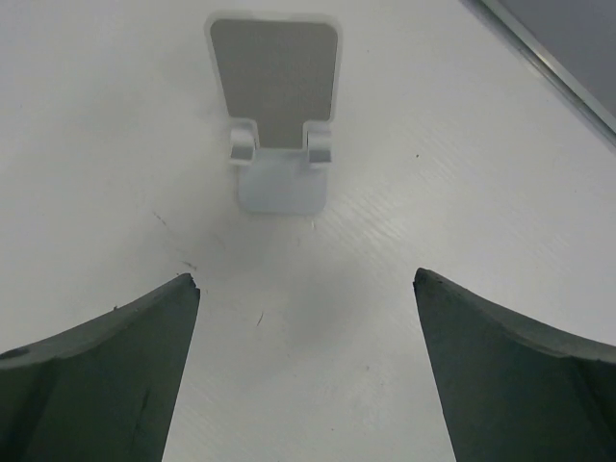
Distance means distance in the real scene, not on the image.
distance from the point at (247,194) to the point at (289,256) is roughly 6 cm
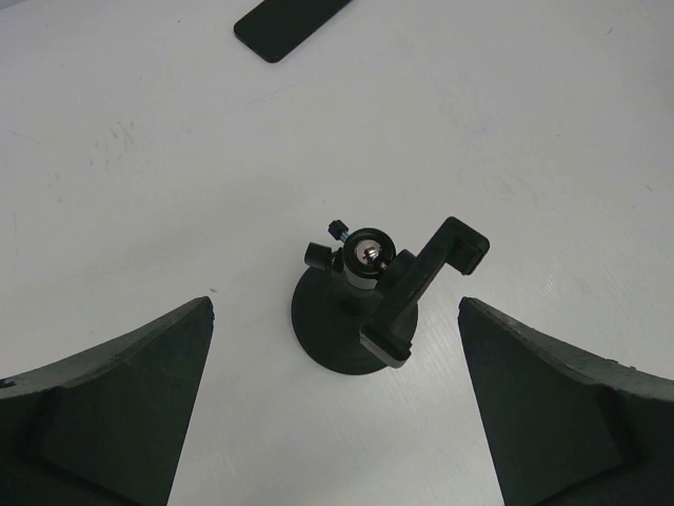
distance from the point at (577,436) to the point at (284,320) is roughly 31 cm
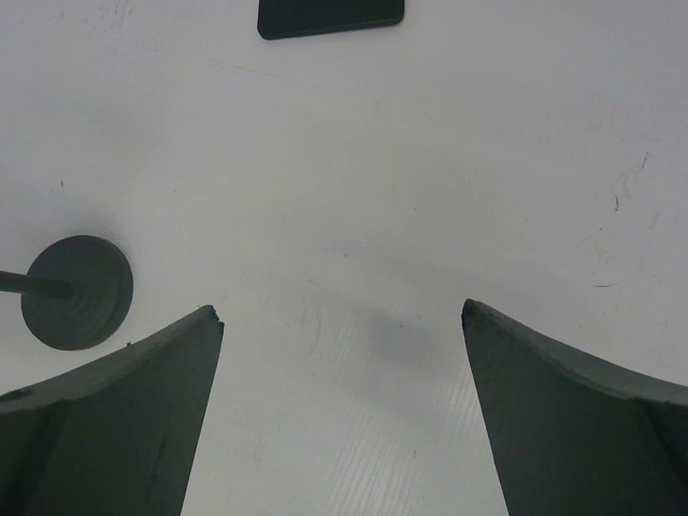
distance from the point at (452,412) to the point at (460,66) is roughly 30 cm
